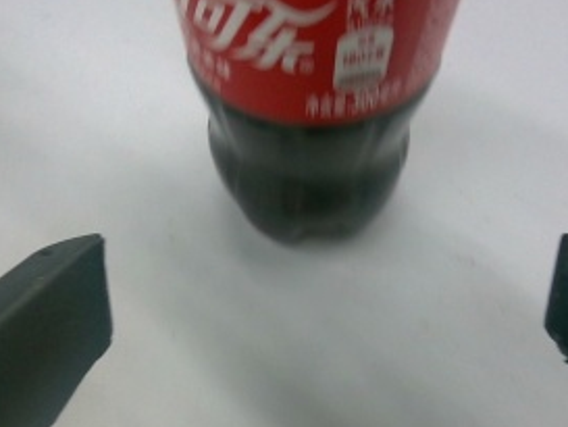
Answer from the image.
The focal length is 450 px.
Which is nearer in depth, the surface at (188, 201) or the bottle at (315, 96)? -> The bottle at (315, 96)
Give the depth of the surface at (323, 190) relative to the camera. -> About 11.8 centimeters
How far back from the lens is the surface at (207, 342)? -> About 13.3 centimeters
